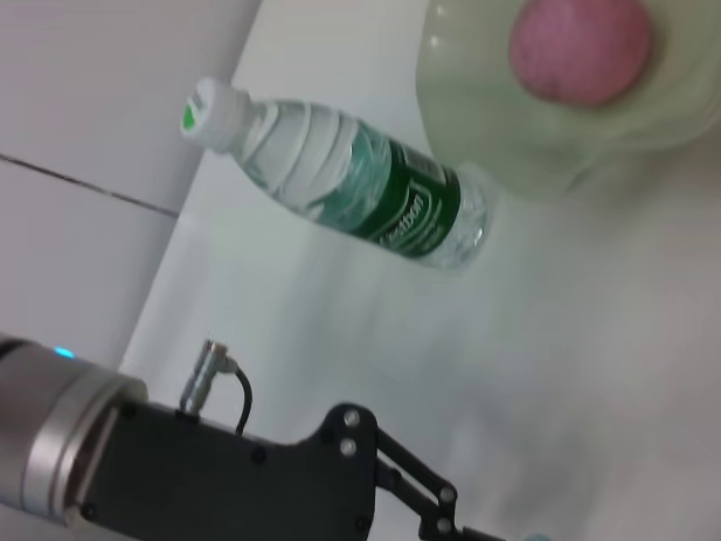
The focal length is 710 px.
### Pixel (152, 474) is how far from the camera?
The z-distance from the camera to pixel (152, 474) is 24.3 centimeters.

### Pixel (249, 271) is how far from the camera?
The z-distance from the camera to pixel (249, 271) is 61.8 centimeters.

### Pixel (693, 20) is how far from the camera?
The z-distance from the camera to pixel (693, 20) is 33.7 centimeters.

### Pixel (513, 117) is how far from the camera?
The z-distance from the camera to pixel (513, 117) is 38.9 centimeters.

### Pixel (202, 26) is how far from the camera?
The z-distance from the camera to pixel (202, 26) is 75.7 centimeters.

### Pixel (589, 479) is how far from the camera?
The z-distance from the camera to pixel (589, 479) is 31.6 centimeters.

